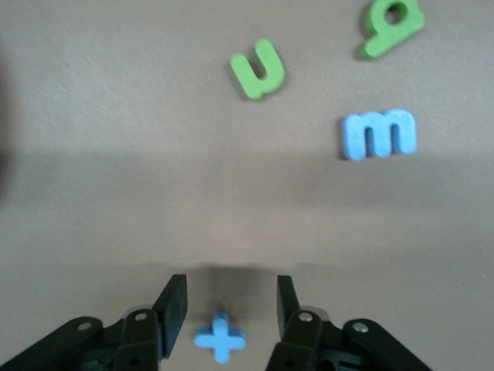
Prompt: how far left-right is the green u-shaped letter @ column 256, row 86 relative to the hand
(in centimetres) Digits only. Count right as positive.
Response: +1.4

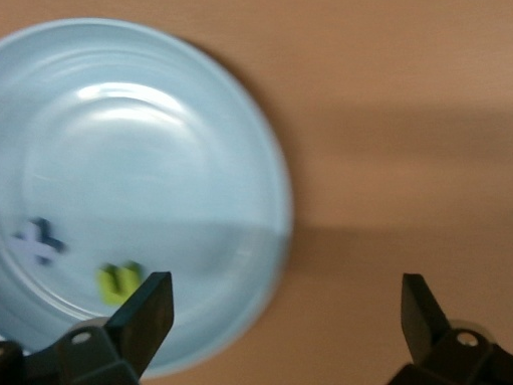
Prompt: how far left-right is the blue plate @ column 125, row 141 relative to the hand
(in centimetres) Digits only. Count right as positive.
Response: -9.7

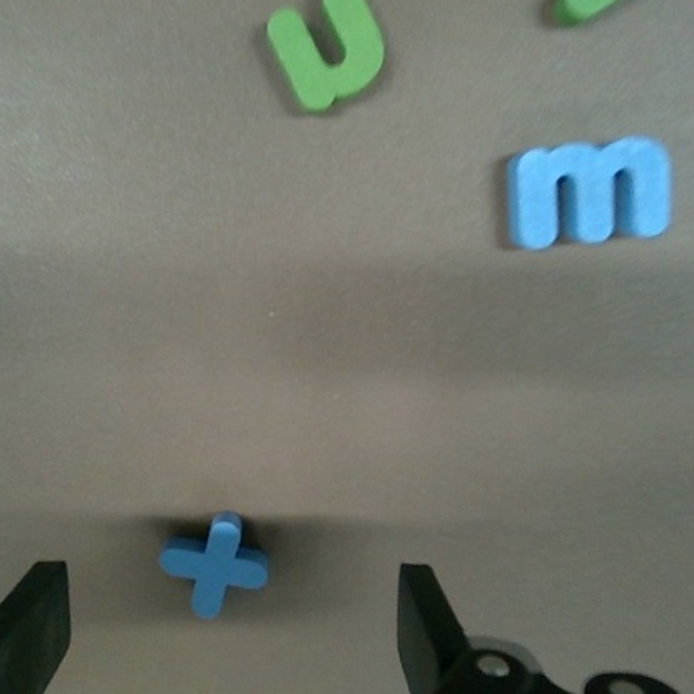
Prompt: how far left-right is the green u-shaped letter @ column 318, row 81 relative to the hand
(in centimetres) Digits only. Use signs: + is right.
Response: +2.1

